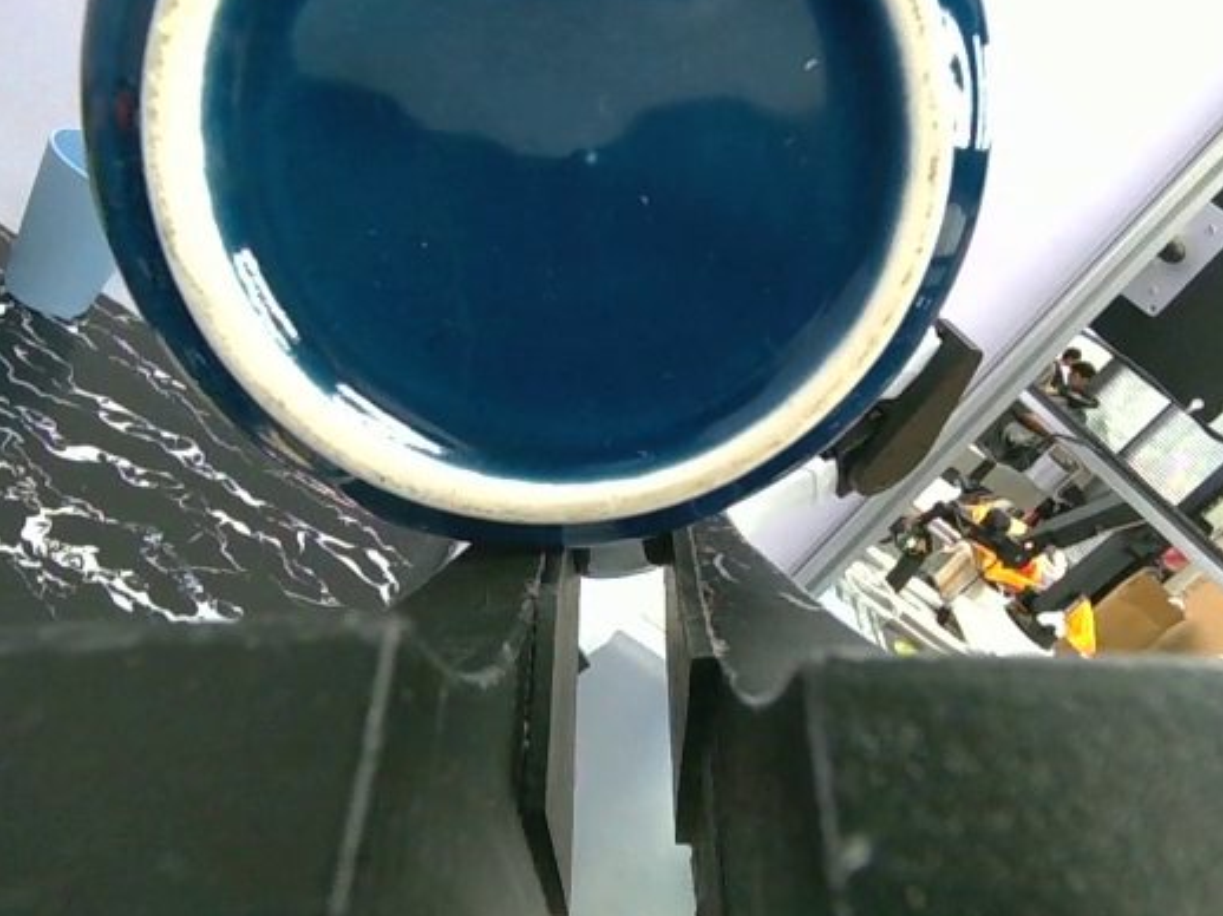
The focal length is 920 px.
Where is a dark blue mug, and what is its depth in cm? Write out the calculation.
Location: (534, 126)
Edge pixels: (93, 166), (985, 166)
Apparent span = 985 − 93 = 892 px
True span ≈ 8.2 cm
Distance = focal length × true span ÷ apparent span = 920 × 8.2 ÷ 892 = 8.5 cm
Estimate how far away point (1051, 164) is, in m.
0.750
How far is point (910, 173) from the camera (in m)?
0.089
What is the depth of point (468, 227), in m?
0.092
